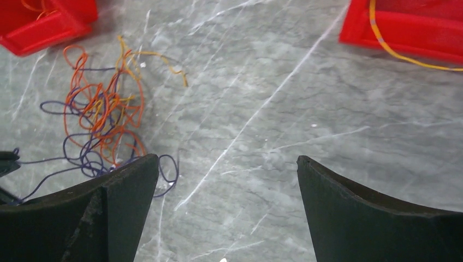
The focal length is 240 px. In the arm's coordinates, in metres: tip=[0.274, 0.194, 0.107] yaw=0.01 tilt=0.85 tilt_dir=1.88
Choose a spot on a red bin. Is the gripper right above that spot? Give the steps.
Red bin: pixel (34, 30)
Spot straight below the gripper: (261, 142)
Error right in the picture ≈ -0.252 m
Error up in the picture ≈ 0.124 m
Picture right, in the arm's axes = (cos(yaw), sin(yaw)) = (cos(0.01), sin(0.01)) = (1.000, 0.010)
Picture up, in the arm's axes = (-sin(yaw), cos(yaw)) = (-0.010, 1.000)
Move = error right · picture right + error up · picture up = -0.252 · (1.000, 0.010) + 0.124 · (-0.010, 1.000) = (-0.253, 0.121) m
Target = tip + move = (0.274, 0.194) + (-0.253, 0.121) = (0.021, 0.315) m
Length of the move = √((-0.253)² + 0.121²) = 0.280 m
Lined up (within 0.02 m)? 0.280 ≥ 0.02, so no
